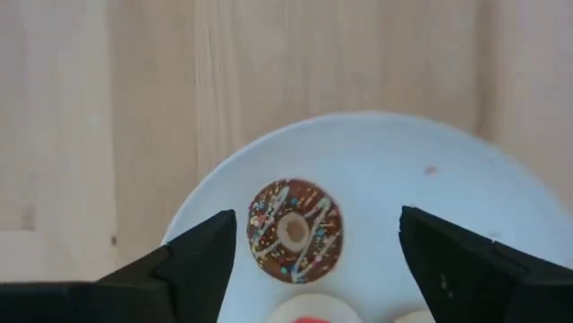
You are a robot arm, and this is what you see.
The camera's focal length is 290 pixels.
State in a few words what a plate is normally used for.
Serving food
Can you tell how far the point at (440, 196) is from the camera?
144 mm or so.
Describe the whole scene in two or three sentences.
A pale plate sits on a light wooden surface, seen from above between two black gripper fingers. On it is a small brown donut with white drizzle and colorful sprinkles. Near the bottom edge, a pale round item with a red center is partly in view, along with part of another pale item.
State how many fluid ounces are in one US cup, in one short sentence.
One US cup contains 8 US fluid ounces.
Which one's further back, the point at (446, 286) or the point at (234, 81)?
The point at (234, 81) is farther.
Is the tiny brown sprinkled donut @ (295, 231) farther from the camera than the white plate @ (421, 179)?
No.
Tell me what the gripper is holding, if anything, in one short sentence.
The gripper isn't holding anything; its fingers are open.
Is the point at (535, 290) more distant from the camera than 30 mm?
Yes.
